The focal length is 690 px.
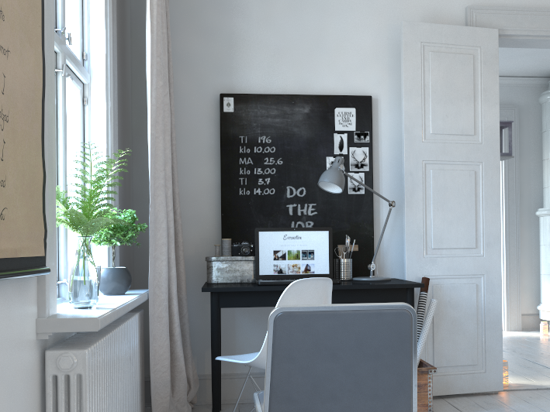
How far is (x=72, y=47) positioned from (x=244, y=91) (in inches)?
51.6

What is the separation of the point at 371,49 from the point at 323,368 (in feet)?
9.61

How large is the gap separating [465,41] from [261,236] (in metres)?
1.82

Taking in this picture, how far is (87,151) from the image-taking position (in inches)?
132

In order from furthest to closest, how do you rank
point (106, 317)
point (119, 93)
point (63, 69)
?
point (119, 93), point (63, 69), point (106, 317)

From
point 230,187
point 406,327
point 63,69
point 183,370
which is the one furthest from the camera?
point 230,187

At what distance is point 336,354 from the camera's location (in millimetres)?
1922

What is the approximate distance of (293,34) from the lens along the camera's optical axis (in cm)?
439

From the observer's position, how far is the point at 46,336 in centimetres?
211

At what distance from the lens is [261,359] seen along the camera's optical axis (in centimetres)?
297

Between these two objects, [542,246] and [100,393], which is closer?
[100,393]

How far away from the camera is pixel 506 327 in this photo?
7404 mm

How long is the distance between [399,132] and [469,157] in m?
0.48

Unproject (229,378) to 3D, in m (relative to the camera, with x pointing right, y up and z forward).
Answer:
(-0.28, -1.06, 4.21)

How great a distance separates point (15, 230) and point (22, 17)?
0.57 meters

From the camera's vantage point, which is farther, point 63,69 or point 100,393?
point 63,69

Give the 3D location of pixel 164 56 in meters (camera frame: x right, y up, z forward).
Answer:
(-0.57, 0.77, 3.64)

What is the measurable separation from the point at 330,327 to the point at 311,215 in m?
2.38

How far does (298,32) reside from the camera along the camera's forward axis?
4398mm

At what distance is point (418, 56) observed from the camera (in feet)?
14.0

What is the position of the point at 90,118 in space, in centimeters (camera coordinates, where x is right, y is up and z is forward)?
(-88, 42, 339)

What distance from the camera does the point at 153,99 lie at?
11.1 feet

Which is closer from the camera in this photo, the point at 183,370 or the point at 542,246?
the point at 183,370
